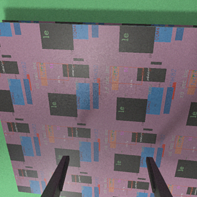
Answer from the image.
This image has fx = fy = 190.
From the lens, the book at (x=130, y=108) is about 138 mm away.
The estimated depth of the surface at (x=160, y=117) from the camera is 138 mm.
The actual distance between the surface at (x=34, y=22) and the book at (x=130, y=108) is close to 103 mm.
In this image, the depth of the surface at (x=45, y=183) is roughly 188 mm.
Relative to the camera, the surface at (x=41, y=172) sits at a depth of 182 mm.
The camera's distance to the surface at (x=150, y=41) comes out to 116 mm.
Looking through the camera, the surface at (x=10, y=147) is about 174 mm away.
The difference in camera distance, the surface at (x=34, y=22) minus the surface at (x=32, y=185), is -42 mm.
